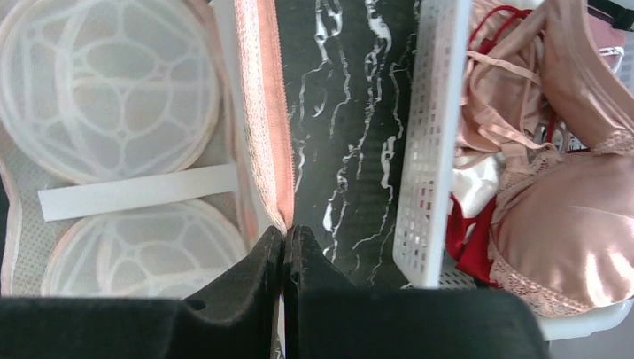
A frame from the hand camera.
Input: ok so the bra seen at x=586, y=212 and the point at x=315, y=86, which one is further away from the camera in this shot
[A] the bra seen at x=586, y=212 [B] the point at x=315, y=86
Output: B
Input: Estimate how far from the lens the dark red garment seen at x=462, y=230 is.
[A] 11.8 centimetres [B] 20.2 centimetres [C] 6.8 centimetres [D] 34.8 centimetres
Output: D
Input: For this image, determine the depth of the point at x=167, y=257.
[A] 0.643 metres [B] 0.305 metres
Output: B
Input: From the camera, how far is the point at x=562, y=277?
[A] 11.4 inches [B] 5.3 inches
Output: A
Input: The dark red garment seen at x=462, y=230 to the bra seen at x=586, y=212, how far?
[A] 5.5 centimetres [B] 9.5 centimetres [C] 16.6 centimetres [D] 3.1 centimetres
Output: B
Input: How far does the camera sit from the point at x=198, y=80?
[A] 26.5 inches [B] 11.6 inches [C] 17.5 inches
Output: B
